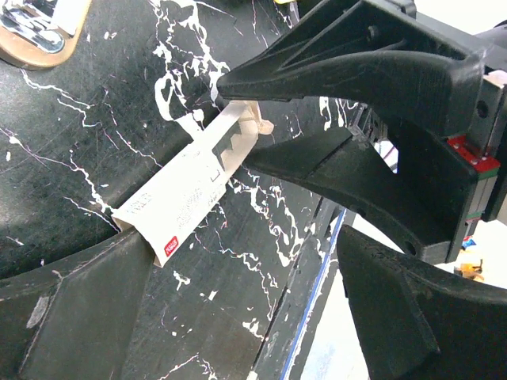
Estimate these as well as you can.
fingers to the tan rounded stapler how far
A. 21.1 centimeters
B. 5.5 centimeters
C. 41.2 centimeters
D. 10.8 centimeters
D
